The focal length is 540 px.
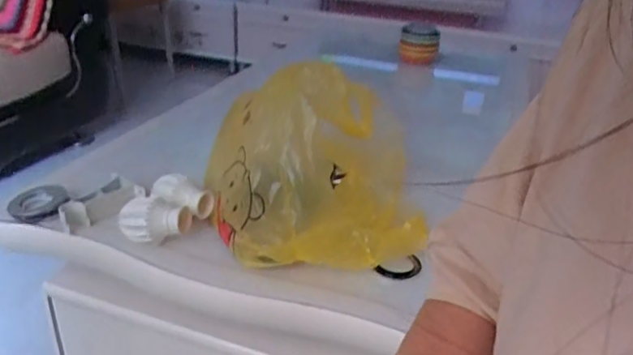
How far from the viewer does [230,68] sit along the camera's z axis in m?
2.76

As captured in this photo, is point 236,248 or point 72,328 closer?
point 236,248

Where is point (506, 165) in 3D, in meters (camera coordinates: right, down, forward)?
(0.129, -0.008, 0.365)

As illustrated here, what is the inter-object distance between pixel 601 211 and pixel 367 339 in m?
0.42

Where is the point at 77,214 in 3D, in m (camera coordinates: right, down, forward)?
(-0.311, 0.048, 0.704)

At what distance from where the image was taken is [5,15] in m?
1.90

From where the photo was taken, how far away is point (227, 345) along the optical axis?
71.7 cm

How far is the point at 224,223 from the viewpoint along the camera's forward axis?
64.3 centimetres

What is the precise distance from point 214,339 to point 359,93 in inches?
14.88

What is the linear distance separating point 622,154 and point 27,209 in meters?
0.73

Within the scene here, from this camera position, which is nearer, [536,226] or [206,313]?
[536,226]

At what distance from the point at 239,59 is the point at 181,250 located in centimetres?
228.8

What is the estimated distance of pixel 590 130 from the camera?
262mm

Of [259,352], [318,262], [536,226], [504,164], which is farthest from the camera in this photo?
[259,352]

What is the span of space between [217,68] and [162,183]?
2.08 metres

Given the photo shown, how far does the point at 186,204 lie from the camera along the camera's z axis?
706 mm

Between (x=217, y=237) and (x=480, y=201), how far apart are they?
1.381 ft

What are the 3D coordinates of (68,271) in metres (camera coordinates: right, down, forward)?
(-0.349, 0.133, 0.762)

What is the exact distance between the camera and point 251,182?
610 mm

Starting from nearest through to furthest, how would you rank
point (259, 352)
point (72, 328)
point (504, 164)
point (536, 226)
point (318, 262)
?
point (536, 226), point (504, 164), point (318, 262), point (259, 352), point (72, 328)

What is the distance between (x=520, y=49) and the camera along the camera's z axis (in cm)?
240.2

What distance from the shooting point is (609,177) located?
24.2 centimetres

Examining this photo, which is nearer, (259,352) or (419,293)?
(419,293)
